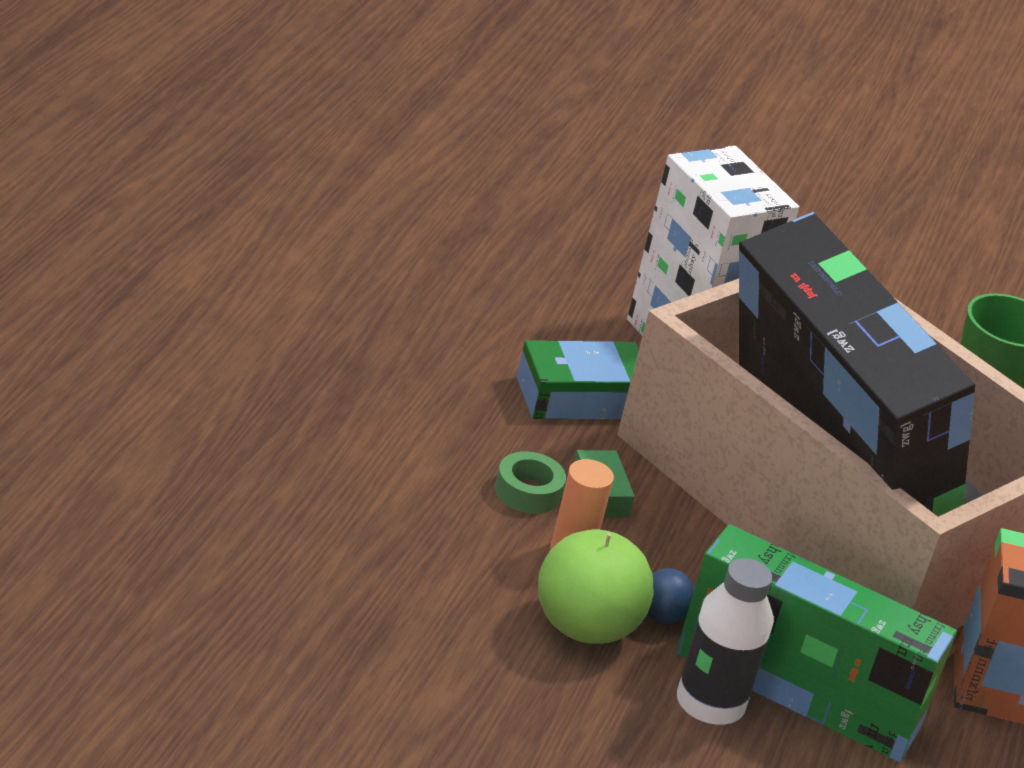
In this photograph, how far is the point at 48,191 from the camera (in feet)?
6.82

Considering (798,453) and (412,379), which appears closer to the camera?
(798,453)

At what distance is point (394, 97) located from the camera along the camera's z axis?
2.31 meters

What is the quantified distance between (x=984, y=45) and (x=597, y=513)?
1073 millimetres

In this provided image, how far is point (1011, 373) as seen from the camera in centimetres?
197.7

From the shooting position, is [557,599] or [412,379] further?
[412,379]

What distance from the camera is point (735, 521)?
1864 mm

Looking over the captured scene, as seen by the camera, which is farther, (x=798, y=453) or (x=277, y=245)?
(x=277, y=245)

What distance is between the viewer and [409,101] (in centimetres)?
231.3

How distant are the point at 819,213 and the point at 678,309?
1.448 ft

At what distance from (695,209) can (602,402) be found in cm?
17.2

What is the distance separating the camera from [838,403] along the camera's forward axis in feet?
5.80

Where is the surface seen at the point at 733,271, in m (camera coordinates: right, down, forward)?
(0.177, -0.090, 1.961)

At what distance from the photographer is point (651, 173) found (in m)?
2.29

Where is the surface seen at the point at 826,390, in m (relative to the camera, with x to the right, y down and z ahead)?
(0.227, 0.005, 1.779)

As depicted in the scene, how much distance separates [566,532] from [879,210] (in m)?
0.66

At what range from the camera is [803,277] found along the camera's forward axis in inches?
70.46
